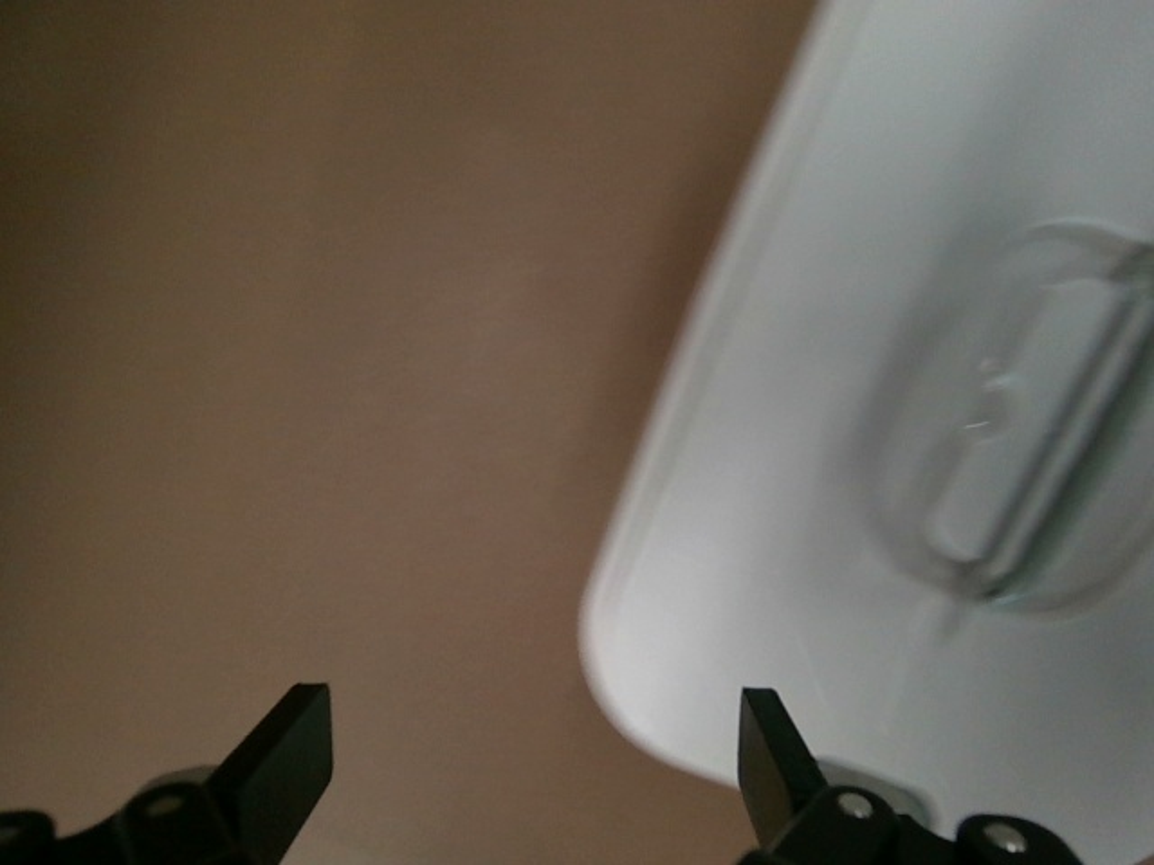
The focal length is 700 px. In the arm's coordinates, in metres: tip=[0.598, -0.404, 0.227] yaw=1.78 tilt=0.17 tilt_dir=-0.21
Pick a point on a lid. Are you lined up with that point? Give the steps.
Lid: at (868, 271)
Spot straight below the gripper: (568, 565)
Offset right in the picture ≈ 0.094 m
Offset up in the picture ≈ 0.097 m
Picture right, in the arm's axes = (cos(yaw), sin(yaw)) = (cos(1.78), sin(1.78)) = (-0.208, 0.978)
Picture up, in the arm's axes = (-sin(yaw), cos(yaw)) = (-0.978, -0.208)
Move = offset right * picture right + offset up * picture up = 0.094 * (-0.208, 0.978) + 0.097 * (-0.978, -0.208) = (-0.114, 0.072) m
Goal = tip + move = (0.598, -0.404) + (-0.114, 0.072) = (0.484, -0.332) m
Length of the move = sqrt((-0.114)^2 + 0.072^2) = 0.135 m
Lined up (within 0.02 m)? 0.135 >= 0.02, so no
